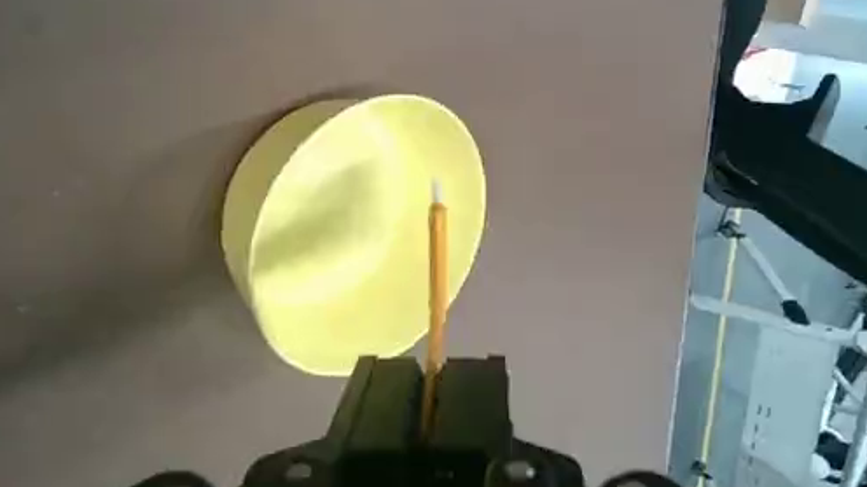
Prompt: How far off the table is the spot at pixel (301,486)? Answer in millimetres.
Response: 174 mm.

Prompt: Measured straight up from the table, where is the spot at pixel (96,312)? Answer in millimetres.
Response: 0 mm.

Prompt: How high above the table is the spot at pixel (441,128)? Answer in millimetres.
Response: 39 mm.

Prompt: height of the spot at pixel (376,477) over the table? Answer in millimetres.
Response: 172 mm.

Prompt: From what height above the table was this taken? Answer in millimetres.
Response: 242 mm.

